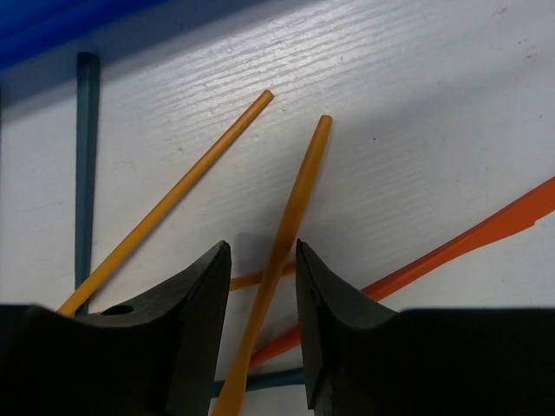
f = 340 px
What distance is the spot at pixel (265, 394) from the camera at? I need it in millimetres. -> 183
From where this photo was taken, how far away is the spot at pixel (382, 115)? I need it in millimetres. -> 143
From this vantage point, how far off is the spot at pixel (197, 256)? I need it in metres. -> 0.165
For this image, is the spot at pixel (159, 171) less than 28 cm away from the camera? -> Yes.
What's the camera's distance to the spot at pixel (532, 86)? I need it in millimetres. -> 137
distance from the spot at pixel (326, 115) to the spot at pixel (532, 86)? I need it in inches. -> 3.3
